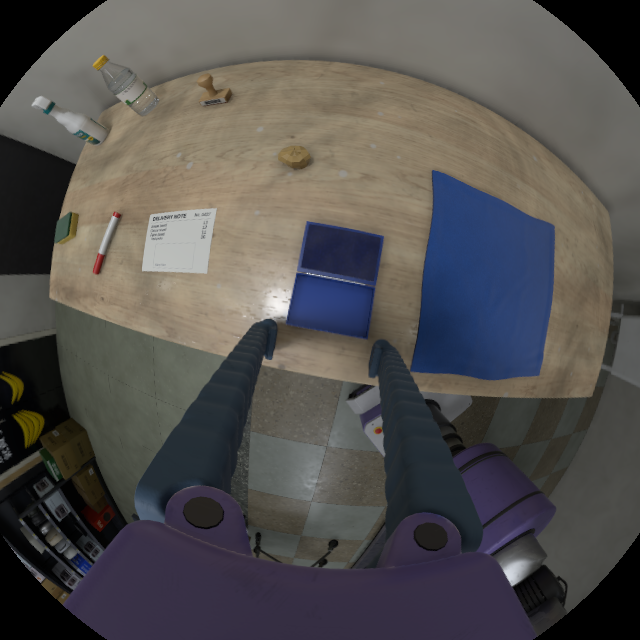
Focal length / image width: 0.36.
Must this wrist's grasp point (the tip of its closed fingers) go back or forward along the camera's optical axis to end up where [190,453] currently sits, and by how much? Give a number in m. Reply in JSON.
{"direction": "back", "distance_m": 0.245}

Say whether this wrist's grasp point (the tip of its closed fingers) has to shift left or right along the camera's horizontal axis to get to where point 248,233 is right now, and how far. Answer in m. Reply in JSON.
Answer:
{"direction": "left", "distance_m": 0.110}

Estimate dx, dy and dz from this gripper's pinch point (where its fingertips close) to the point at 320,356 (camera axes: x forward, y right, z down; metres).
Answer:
(0.030, -0.004, 0.016)

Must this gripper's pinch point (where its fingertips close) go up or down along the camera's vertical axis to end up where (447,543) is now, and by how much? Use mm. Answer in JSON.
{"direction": "down", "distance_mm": 16}

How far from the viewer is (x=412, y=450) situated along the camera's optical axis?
0.079m

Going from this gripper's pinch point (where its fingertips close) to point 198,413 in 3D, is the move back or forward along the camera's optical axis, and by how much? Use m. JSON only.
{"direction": "back", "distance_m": 0.223}

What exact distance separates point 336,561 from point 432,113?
10.585 ft

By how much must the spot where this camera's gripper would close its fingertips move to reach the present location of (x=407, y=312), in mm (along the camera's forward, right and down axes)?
(19, 122, -47)

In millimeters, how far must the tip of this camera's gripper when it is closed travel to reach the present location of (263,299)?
110

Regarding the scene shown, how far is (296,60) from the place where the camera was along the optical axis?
26.2 cm

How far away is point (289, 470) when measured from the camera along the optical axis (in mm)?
1337

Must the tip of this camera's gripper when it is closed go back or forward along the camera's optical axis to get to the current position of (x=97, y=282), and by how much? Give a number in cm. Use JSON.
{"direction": "forward", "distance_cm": 2.9}

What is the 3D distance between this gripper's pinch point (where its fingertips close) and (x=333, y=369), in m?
0.050

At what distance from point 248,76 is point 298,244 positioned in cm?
41.7

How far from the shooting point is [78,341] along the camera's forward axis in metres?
1.302

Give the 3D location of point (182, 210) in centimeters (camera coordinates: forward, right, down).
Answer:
(31.0, -23.0, -18.3)

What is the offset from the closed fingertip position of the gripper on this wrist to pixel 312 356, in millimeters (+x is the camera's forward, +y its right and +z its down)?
(30, -16, 17)

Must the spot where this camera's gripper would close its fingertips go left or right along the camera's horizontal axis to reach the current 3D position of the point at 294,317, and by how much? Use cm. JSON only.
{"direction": "left", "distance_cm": 3.9}

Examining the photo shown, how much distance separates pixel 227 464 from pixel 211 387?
0.154 feet

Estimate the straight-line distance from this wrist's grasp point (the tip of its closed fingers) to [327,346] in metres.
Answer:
0.029
